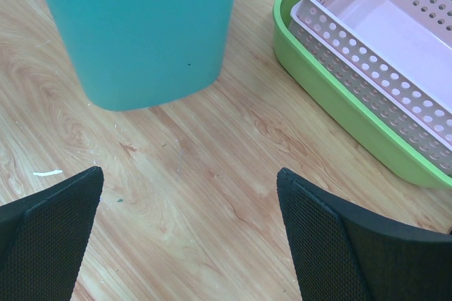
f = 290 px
To get to the white container at (435, 148) in this view, which way must the green tray at (358, 120) slide, left or right?
A) left B) right
B)

To sit in the horizontal centre of the image, should the teal container at (142, 22) move right or left?
A) right B) left
A)

Image-space vertical direction needed to move the green tray at (358, 120) onto the teal container at (142, 22): up or down?
A) up B) down
A)

